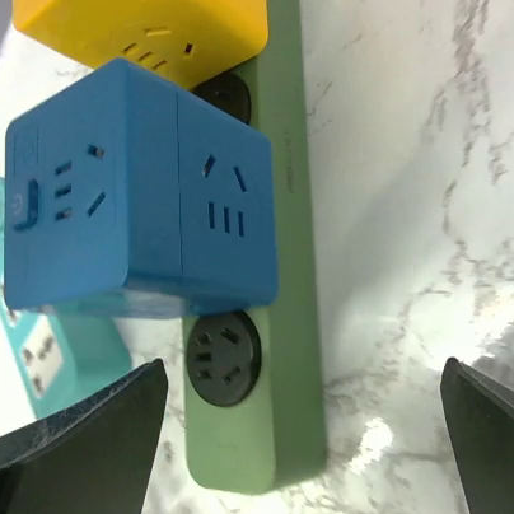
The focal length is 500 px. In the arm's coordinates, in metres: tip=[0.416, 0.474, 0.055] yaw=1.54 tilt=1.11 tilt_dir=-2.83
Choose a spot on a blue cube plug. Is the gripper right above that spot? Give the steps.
Blue cube plug: at (140, 204)
Going straight down, the gripper lands at: (361, 375)
Offset right in the picture ≈ -0.013 m
Offset up in the picture ≈ 0.042 m
Picture right, in the arm's axes = (cos(yaw), sin(yaw)) = (cos(1.54), sin(1.54)) = (0.031, 1.000)
Picture up, in the arm's axes = (-sin(yaw), cos(yaw)) = (-1.000, 0.031)
Move = offset right × picture right + offset up × picture up = -0.013 × (0.031, 1.000) + 0.042 × (-1.000, 0.031) = (-0.042, -0.012) m
New position = tip + move = (0.416, 0.474) + (-0.042, -0.012) = (0.374, 0.462) m
Length of the move = √((-0.042)² + (-0.012)²) = 0.044 m
Lined up (within 0.02 m)? 0.044 ≥ 0.02, so no
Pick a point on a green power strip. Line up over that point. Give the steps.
Green power strip: at (262, 444)
Going straight down, the gripper lands at: (361, 375)
Offset right in the picture ≈ -0.024 m
Offset up in the picture ≈ -0.024 m
Picture right, in the arm's axes = (cos(yaw), sin(yaw)) = (cos(1.54), sin(1.54)) = (0.031, 1.000)
Picture up, in the arm's axes = (-sin(yaw), cos(yaw)) = (-1.000, 0.031)
Move = offset right × picture right + offset up × picture up = -0.024 × (0.031, 1.000) + (-0.024) × (-1.000, 0.031) = (0.023, -0.025) m
New position = tip + move = (0.416, 0.474) + (0.023, -0.025) = (0.439, 0.449) m
Length of the move = √(0.023² + (-0.025)²) = 0.034 m
Lined up before the move (within 0.02 m)? 0.034 ≥ 0.02, so no
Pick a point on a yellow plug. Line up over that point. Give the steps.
Yellow plug: at (188, 41)
Going straight down, the gripper lands at: (361, 375)
Offset right in the picture ≈ -0.033 m
Offset up in the picture ≈ 0.111 m
Picture right, in the arm's axes = (cos(yaw), sin(yaw)) = (cos(1.54), sin(1.54)) = (0.031, 1.000)
Picture up, in the arm's axes = (-sin(yaw), cos(yaw)) = (-1.000, 0.031)
Move = offset right × picture right + offset up × picture up = -0.033 × (0.031, 1.000) + 0.111 × (-1.000, 0.031) = (-0.112, -0.030) m
New position = tip + move = (0.416, 0.474) + (-0.112, -0.030) = (0.304, 0.444) m
Length of the move = √((-0.112)² + (-0.030)²) = 0.116 m
Lined up before the move (within 0.02 m)? 0.116 ≥ 0.02, so no
